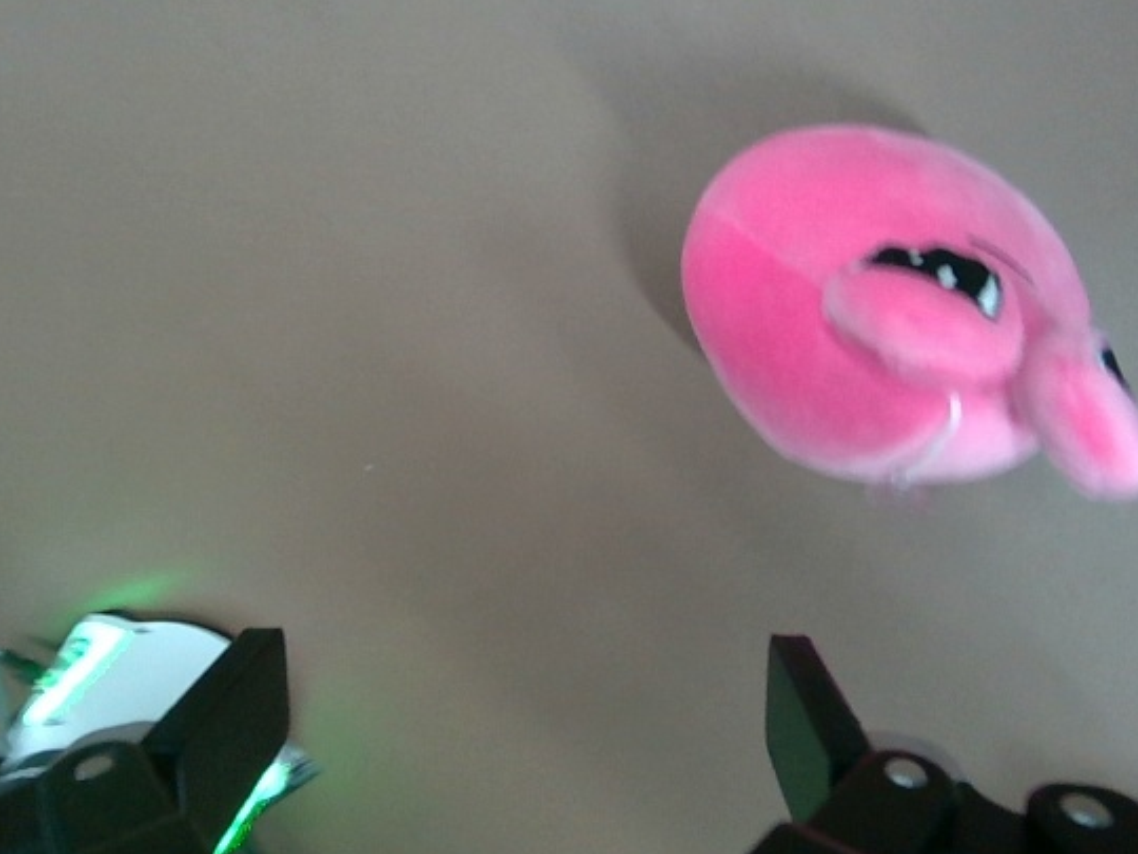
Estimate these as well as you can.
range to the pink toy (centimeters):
26.4
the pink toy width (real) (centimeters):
15.9
